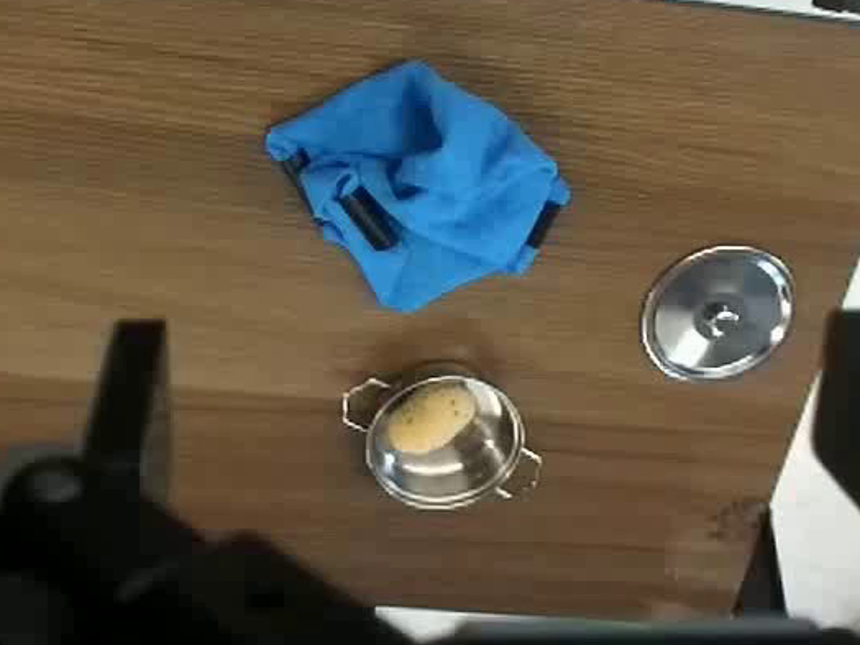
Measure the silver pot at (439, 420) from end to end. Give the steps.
Actual span: about 10.0 cm
Opposite edges: (372, 472), (511, 402)
Apparent span = sqrt((511 - 372)^2 + (472 - 402)^2) = 156 px
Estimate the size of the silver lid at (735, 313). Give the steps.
Actual span: about 9.5 cm
Opposite edges: (642, 313), (791, 313)
Apparent span = 791 - 642 = 149 px
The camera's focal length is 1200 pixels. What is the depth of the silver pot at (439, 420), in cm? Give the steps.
Distance = focal length * actual span / apparent span = 1200 * 10.0 / 156 = 76.9 cm
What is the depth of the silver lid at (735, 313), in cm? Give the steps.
Distance = focal length * actual span / apparent span = 1200 * 9.5 / 149 = 76.5 cm
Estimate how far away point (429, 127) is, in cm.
68.8
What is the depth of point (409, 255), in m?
0.707
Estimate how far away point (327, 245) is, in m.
0.722
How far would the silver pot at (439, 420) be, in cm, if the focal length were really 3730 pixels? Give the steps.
Distance = focal length * actual span / apparent span = 3730 * 10.0 / 156 = 239.1 cm
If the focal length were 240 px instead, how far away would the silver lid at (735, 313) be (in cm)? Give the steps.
Distance = focal length * actual span / apparent span = 240 * 9.5 / 149 = 15.3 cm
